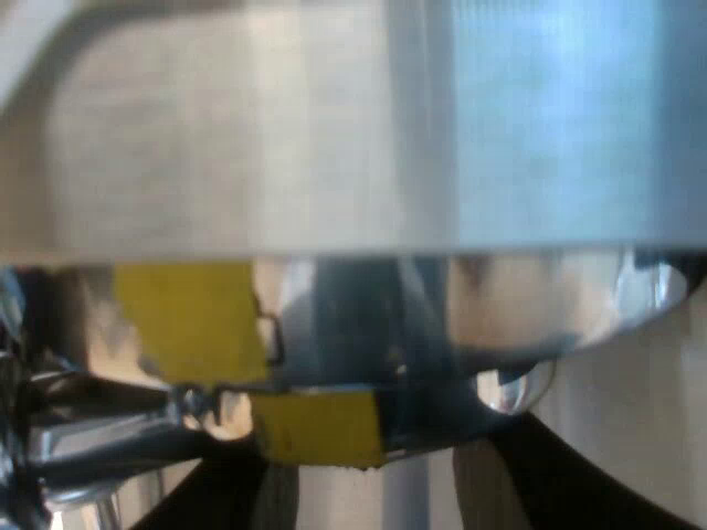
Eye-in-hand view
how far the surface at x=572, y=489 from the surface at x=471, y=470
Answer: Close to 29 mm.
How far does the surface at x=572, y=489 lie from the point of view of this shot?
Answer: I'd say 74 mm.
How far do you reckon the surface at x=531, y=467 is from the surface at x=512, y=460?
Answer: I get 3 mm.
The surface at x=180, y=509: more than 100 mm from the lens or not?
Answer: no
